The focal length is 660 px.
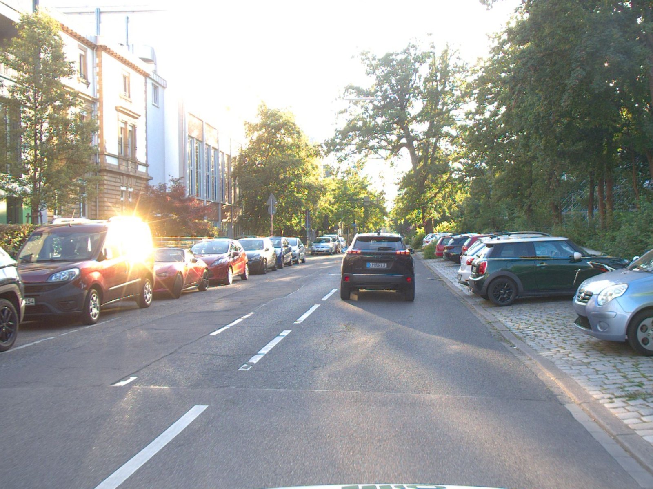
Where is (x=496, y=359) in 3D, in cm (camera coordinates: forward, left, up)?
(813, -212, -137)

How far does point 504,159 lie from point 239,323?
24.5m

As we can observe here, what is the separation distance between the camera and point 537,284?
47.0 ft

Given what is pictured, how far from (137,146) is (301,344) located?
124 feet

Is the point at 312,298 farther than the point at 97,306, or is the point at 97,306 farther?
the point at 312,298

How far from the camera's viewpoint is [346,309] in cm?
1345

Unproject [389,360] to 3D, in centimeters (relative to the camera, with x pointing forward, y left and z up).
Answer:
(790, -76, -133)

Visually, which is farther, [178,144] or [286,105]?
[286,105]

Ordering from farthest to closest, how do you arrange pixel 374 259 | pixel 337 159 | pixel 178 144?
pixel 337 159, pixel 178 144, pixel 374 259

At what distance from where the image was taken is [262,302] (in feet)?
48.6

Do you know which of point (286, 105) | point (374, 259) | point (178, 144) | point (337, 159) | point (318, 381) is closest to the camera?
point (318, 381)

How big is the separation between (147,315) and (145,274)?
1.38 meters

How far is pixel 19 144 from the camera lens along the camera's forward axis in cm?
2417

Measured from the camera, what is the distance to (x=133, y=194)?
38104mm

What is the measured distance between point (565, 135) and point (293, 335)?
46.1 ft

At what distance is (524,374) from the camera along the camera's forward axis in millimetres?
7181

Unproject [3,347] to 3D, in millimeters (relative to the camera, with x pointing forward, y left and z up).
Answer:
(9125, 4351, -1322)

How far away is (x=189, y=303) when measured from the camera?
15.4 metres

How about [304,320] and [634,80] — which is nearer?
[304,320]

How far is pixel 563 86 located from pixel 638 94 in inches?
133

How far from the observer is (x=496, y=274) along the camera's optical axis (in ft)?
47.4

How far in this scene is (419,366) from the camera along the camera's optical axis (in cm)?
761

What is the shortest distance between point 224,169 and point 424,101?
63.0ft
